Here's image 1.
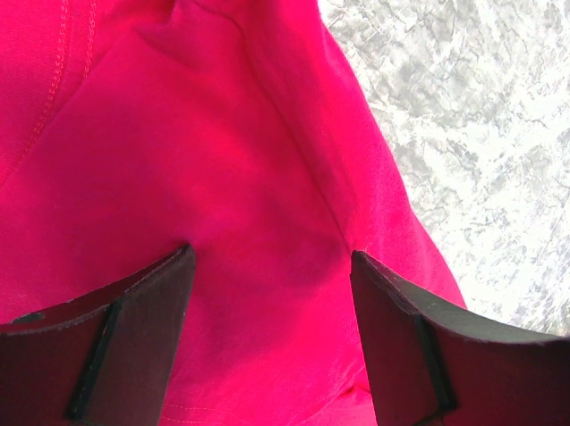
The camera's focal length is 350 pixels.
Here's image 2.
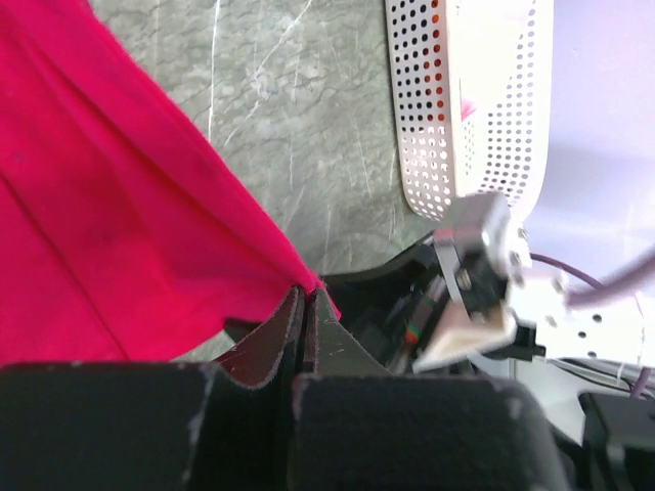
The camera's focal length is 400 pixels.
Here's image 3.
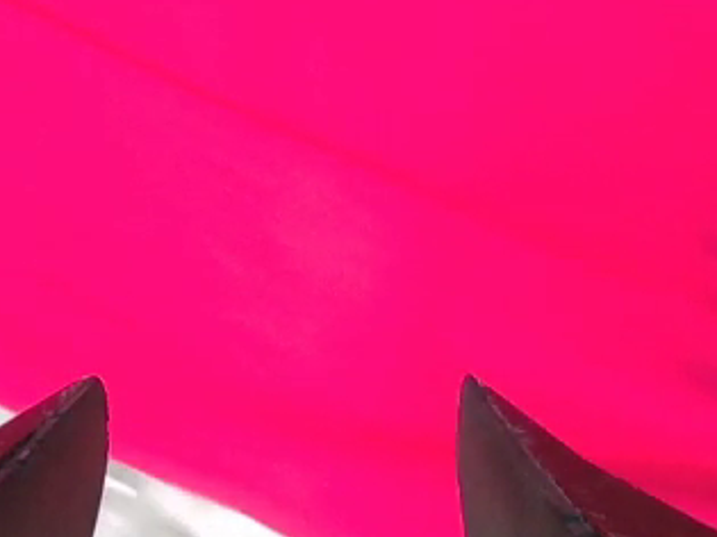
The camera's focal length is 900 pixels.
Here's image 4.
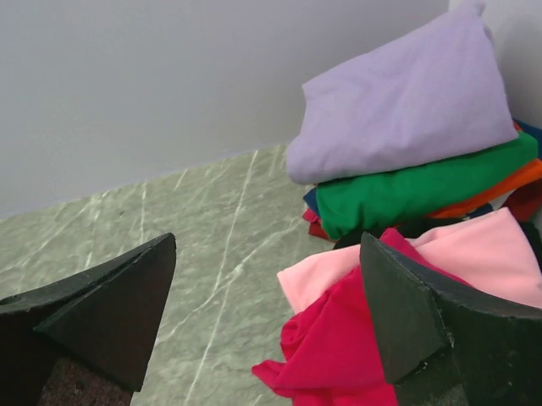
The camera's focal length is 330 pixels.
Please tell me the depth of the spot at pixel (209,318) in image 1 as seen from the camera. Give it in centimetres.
That's 15.9 cm.
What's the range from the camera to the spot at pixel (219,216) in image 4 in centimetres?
Looks like 56.0 cm.
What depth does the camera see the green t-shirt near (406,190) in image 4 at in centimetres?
Depth: 32.3 cm.
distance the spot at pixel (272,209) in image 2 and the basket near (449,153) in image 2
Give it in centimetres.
It's about 17.1 cm.
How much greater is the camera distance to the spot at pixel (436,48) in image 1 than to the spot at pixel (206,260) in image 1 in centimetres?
The gap is 4.0 cm.
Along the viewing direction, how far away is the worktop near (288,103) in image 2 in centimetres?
It's about 32.5 cm away.
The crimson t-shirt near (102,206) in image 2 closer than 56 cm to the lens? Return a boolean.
True
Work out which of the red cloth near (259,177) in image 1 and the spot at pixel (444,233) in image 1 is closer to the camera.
That's the red cloth near (259,177) in image 1.
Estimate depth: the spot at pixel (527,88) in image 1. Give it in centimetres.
Estimated at 23.9 cm.
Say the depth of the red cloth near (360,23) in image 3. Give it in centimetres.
About 24.0 cm from the camera.
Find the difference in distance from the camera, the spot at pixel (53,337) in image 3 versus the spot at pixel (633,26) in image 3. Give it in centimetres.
Close to 4.3 cm.
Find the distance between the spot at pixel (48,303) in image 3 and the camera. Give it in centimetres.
26.9 cm, roughly.
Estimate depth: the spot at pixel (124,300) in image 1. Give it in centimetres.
Its depth is about 8.9 cm.
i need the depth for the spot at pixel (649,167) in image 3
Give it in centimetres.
Looks like 23.2 cm.
